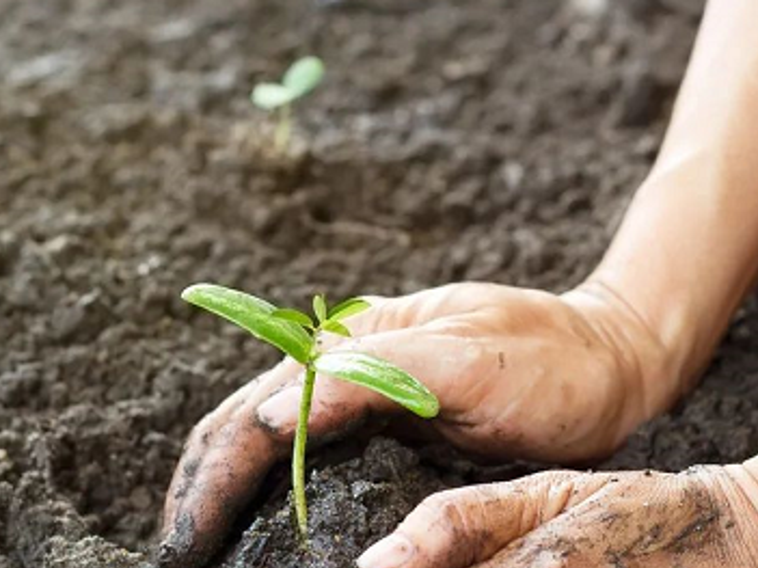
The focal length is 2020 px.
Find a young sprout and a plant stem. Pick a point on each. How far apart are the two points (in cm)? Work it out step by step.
Young sprout: at (314, 361), depth ≈ 47.0 cm
Plant stem: at (303, 458), depth ≈ 48.9 cm
Gap across the image ≈ 2.3 cm
Depth gap = 48.9 - 47.0 = 1.9 cm
Straight-line distance = √(gap across the image² + depth gap²) = √(2.3² + 1.9²) = 3.0 cm
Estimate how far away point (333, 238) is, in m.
0.691
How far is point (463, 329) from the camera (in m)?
0.518
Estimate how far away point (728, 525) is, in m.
0.469
